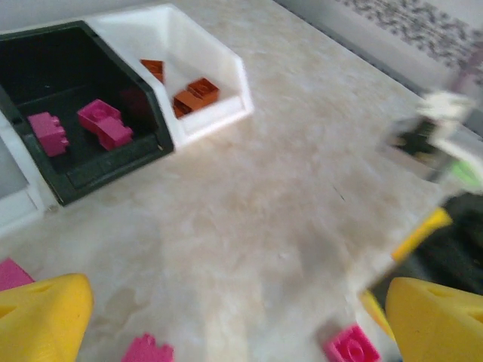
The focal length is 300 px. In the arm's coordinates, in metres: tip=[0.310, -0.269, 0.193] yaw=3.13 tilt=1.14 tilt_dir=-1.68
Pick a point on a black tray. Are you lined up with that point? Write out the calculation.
Black tray: at (114, 170)
Spot straight below the gripper: below the picture
Error right in the picture ≈ -0.090 m
Error up in the picture ≈ 0.152 m
Picture right, in the arm's axes = (cos(yaw), sin(yaw)) = (cos(3.13), sin(3.13)) = (-1.000, 0.012)
Picture up, in the arm's axes = (-sin(yaw), cos(yaw)) = (-0.012, -1.000)
Move = error right × picture right + error up × picture up = -0.090 × (-1.000, 0.012) + 0.152 × (-0.012, -1.000) = (0.088, -0.153) m
Goal = tip + move = (0.310, -0.269) + (0.088, -0.153) = (0.398, -0.422) m
Length of the move = √(0.088² + (-0.153)²) = 0.177 m
Lined up (within 0.02 m)? 0.177 ≥ 0.02, so no
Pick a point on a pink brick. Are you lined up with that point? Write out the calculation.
Pink brick: at (352, 349)
Spot straight below the gripper: below the picture
Error right in the picture ≈ 0.132 m
Error up in the picture ≈ 0.013 m
Picture right, in the arm's axes = (cos(yaw), sin(yaw)) = (cos(3.13), sin(3.13)) = (-1.000, 0.012)
Picture up, in the arm's axes = (-sin(yaw), cos(yaw)) = (-0.012, -1.000)
Move = error right × picture right + error up × picture up = 0.132 × (-1.000, 0.012) + 0.013 × (-0.012, -1.000) = (-0.132, -0.011) m
Goal = tip + move = (0.310, -0.269) + (-0.132, -0.011) = (0.178, -0.280) m
Length of the move = √((-0.132)² + (-0.011)²) = 0.132 m
Lined up (within 0.02 m)? 0.132 ≥ 0.02, so no
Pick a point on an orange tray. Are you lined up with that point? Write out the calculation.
Orange tray: at (219, 113)
Spot straight below the gripper: below the picture
Error right in the picture ≈ 0.006 m
Error up in the picture ≈ 0.248 m
Picture right, in the arm's axes = (cos(yaw), sin(yaw)) = (cos(3.13), sin(3.13)) = (-1.000, 0.012)
Picture up, in the arm's axes = (-sin(yaw), cos(yaw)) = (-0.012, -1.000)
Move = error right × picture right + error up × picture up = 0.006 × (-1.000, 0.012) + 0.248 × (-0.012, -1.000) = (-0.009, -0.248) m
Goal = tip + move = (0.310, -0.269) + (-0.009, -0.248) = (0.301, -0.517) m
Length of the move = √((-0.009)² + (-0.248)²) = 0.248 m
Lined up (within 0.02 m)? 0.248 ≥ 0.02, so no
